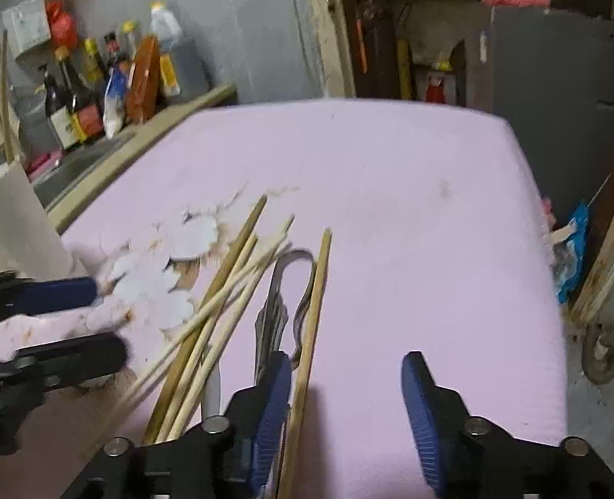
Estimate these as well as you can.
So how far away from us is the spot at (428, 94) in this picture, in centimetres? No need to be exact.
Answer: About 139cm
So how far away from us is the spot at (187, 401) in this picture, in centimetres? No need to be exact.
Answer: About 16cm
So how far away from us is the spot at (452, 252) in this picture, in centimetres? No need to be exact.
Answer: About 19cm
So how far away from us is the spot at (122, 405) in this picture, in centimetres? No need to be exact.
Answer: About 16cm
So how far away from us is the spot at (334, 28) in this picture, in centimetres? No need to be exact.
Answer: About 57cm
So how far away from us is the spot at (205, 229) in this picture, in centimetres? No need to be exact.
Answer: About 27cm
